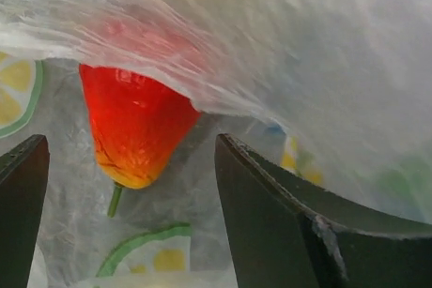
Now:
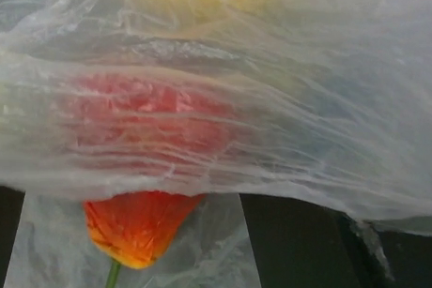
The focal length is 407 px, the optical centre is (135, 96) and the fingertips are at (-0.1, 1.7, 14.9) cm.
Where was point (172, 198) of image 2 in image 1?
[163, 119]
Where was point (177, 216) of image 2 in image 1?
[171, 140]
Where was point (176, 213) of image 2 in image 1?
[169, 137]
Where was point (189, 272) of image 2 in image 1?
[181, 200]
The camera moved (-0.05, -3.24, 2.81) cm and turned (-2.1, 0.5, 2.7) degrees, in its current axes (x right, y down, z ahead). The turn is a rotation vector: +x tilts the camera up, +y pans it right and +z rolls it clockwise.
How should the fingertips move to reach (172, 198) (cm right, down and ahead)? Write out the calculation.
Match in image 1: (163, 119)
Lens distortion: small
Without the rotation = (163, 119) rotated by (2.1, -0.5, -2.7) degrees = (160, 103)
Parallax in y = 103 - 198 = -95 px
Pixels from centre = 103 - 96 = 7 px
Depth = (focal length * move down - pixels from centre * move ahead) / parallax = (407 * (-3.24) - 7 * 2.81) / (-95) = (-1318.68 - 19.67) / (-95) = -1338.35 / (-95) = 14.1 cm
Right of the camera = (x - centre x) * depth / focal length = (172 - 135) * 14.1 / 407 = 1.3 cm
Down from the camera = (y - centre y) * depth / focal length = (198 - 96) * 14.1 / 407 = 3.5 cm
Offset = (right, down, depth) - fingertips = (1.3, 3.5, 14.1) - (-0.1, 1.7, 14.9) = (1.4, 1.8, -0.8) cm
Between the fingers? yes
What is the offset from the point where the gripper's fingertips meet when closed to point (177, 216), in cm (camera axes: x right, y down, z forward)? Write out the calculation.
Match in image 1: (171, 140)
Lens distortion: small
Without the rotation = (171, 140) rotated by (2.1, -0.5, -2.7) degrees = (169, 123)
Parallax in y = 123 - 216 = -93 px
Pixels from centre = 123 - 96 = 27 px
Depth = (focal length * move down - pixels from centre * move ahead) / parallax = (407 * (-3.24) - 27 * 2.81) / (-93) = (-1318.68 - 75.87) / (-93) = -1394.55 / (-93) = 15.0 cm
Right of the camera = (x - centre x) * depth / focal length = (177 - 135) * 15.0 / 407 = 1.5 cm
Down from the camera = (y - centre y) * depth / focal length = (216 - 96) * 15.0 / 407 = 4.4 cm
Offset = (right, down, depth) - fingertips = (1.5, 4.4, 15.0) - (-0.1, 1.7, 14.9) = (1.6, 2.7, 0.1) cm
Between the fingers? no
